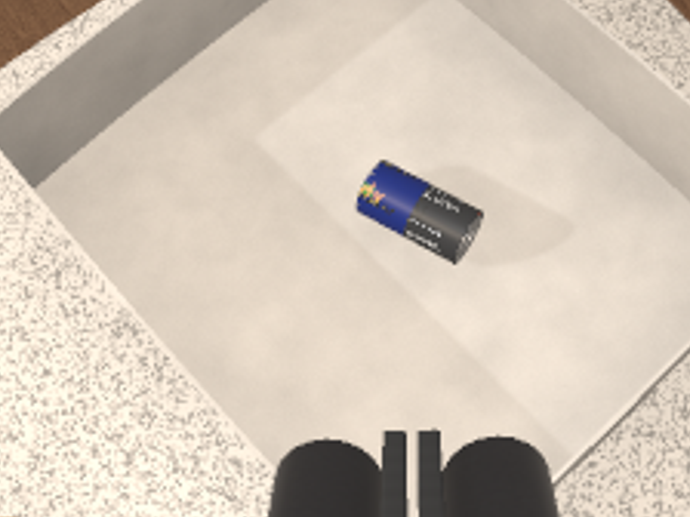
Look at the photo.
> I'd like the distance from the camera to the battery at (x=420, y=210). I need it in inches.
Around 16.8 in
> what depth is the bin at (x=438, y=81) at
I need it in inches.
Around 18.9 in
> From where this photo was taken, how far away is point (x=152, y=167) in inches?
Around 18.7 in
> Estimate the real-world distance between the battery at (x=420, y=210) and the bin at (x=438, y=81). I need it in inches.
Around 3.3 in
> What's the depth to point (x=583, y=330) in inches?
Around 16.8 in
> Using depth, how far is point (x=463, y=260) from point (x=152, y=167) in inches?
Around 6.0 in
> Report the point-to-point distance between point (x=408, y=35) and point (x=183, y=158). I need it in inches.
Around 4.9 in
